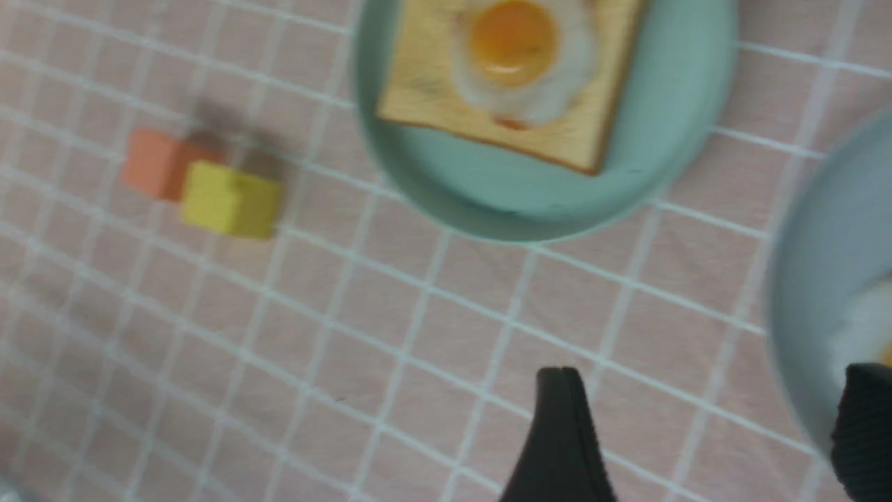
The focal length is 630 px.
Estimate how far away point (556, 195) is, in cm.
31.1
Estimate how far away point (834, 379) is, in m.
0.260
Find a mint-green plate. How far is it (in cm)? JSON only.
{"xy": [497, 194], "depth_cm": 32.2}
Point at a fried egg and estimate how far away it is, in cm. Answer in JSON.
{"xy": [525, 44], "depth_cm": 28.6}
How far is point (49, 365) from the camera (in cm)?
43.3
